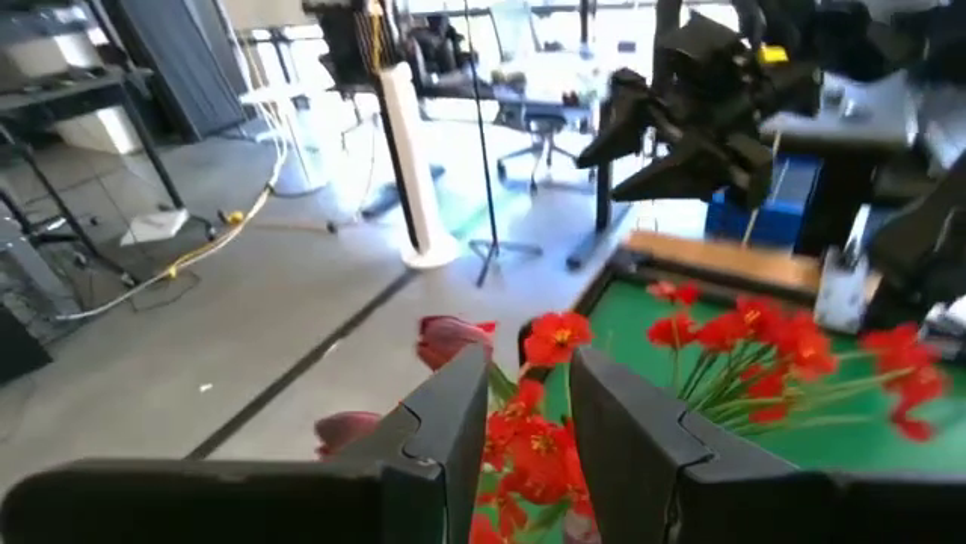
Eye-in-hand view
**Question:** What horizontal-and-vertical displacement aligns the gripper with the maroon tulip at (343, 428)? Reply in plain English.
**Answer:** 10 centimeters left and 13 centimeters down to line up with the maroon tulip at (343, 428).

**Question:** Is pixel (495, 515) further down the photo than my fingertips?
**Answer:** Yes.

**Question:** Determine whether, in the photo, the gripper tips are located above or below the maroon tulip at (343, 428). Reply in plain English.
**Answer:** In the photo, the gripper tips are above the maroon tulip at (343, 428).

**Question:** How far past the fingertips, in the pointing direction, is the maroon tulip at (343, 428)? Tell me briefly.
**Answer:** Something like 15 centimeters.

